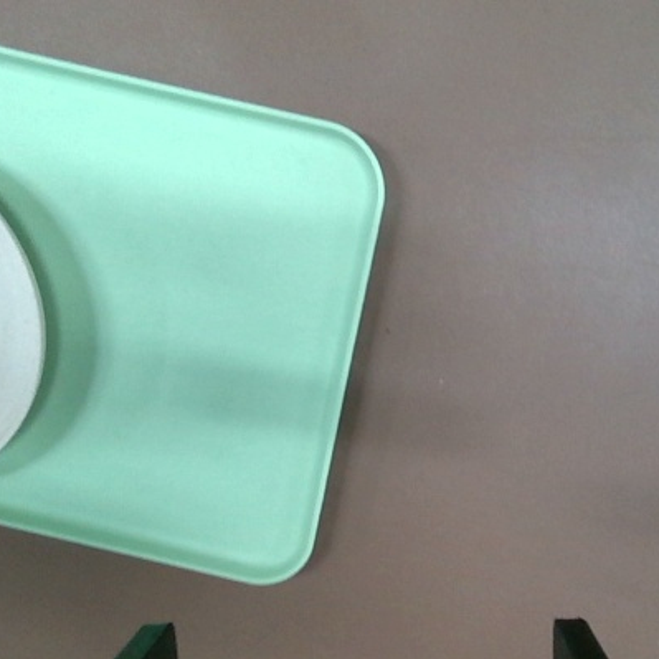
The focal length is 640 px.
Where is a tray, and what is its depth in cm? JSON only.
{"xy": [197, 230], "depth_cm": 34.4}
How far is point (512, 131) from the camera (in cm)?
32.3
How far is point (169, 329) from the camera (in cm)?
35.9
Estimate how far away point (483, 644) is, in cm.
39.8
